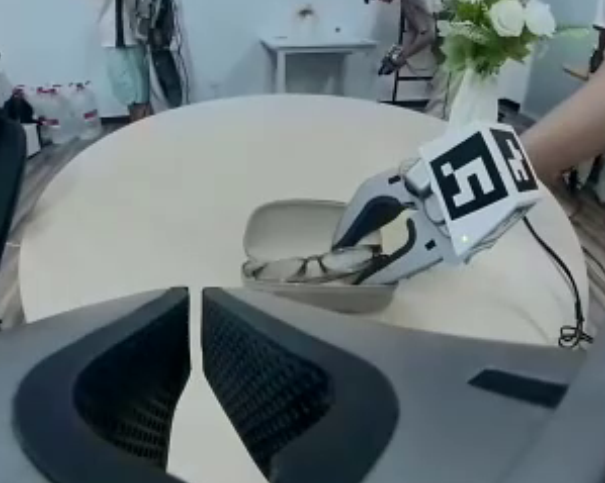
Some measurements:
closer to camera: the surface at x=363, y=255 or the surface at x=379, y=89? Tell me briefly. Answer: The surface at x=363, y=255, I think.
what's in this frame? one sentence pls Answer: A hand-held gripper with a black and white marker cube reaches toward a pair of glasses at a case on a round pale table, with another gripper's jaws in the foreground and flowers behind.
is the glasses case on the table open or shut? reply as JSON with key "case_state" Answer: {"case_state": "open"}
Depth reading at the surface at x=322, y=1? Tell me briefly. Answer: The surface at x=322, y=1 sits about 86.8 inches away.
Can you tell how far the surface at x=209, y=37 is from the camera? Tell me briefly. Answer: Around 83.1 inches.
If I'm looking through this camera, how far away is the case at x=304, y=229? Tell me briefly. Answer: Looks like 15.8 inches.
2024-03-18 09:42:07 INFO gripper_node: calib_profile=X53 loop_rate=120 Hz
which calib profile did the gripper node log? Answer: The gripper node logged calib profile X53.
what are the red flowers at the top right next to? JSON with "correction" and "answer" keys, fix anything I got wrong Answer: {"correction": "the flowers are white, not red", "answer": "green leaves"}
